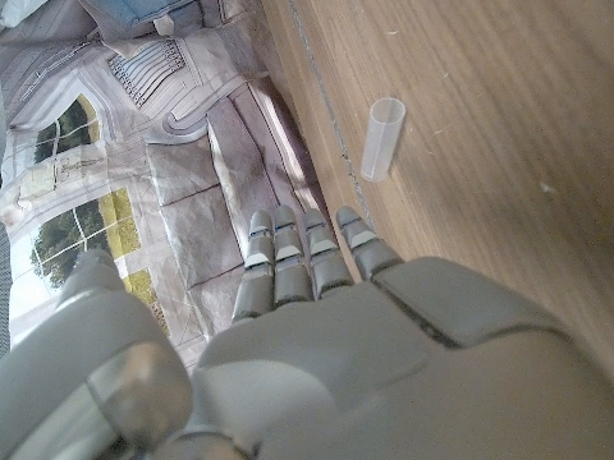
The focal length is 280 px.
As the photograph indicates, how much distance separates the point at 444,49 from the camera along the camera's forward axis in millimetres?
152

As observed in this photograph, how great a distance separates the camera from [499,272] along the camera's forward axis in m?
0.159

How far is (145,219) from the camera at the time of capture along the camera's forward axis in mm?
589

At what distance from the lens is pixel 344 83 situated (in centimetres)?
30.6

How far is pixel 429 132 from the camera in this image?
184mm

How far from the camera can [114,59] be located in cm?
68.0

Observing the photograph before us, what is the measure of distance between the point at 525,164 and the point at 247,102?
643mm

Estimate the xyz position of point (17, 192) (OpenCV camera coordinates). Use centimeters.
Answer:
(-72.2, -8.8, 60.3)

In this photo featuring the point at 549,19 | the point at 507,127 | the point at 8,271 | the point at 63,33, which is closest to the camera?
the point at 549,19

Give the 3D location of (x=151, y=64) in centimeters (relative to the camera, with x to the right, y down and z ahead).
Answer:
(-39.2, -38.3, 67.0)

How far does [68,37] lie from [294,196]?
849 millimetres

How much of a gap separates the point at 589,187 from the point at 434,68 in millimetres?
89

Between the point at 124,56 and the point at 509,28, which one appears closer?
the point at 509,28

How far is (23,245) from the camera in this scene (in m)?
0.568

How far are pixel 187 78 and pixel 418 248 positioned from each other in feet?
2.207

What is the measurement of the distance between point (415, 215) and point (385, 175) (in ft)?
0.125

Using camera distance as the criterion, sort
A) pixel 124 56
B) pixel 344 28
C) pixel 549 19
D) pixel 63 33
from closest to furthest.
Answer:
pixel 549 19 → pixel 344 28 → pixel 124 56 → pixel 63 33

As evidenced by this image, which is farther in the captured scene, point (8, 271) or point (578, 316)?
point (8, 271)

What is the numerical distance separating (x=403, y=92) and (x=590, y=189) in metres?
0.119

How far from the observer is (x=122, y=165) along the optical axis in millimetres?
634

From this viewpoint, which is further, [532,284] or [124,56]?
[124,56]

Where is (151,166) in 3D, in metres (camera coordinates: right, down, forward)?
(-0.379, -0.142, 0.643)

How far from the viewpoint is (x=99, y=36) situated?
0.782m
